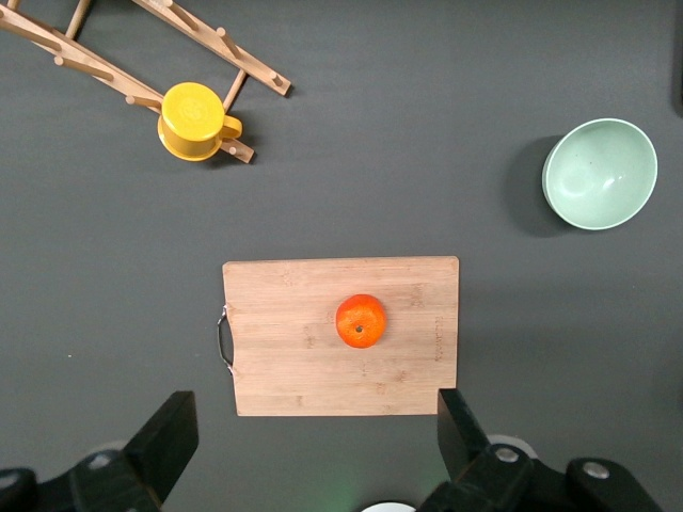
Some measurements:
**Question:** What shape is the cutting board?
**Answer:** It is rectangular.

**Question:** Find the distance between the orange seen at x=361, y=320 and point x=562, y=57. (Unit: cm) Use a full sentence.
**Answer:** A straight line from the orange seen at x=361, y=320 to point x=562, y=57 would be 42.7 cm long.

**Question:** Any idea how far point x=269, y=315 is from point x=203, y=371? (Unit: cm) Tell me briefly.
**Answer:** Straight-line distance, point x=269, y=315 to point x=203, y=371: 14.2 cm.

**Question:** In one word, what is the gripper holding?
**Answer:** Nothing

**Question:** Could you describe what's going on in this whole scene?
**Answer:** A wooden cutting board with a single orange on it lies on a dark grey surface, with a pale green bowl off to the right. At the upper left, a yellow mug is on a wooden rack with pegs. Black gripper parts reach in from the bottom of the view.

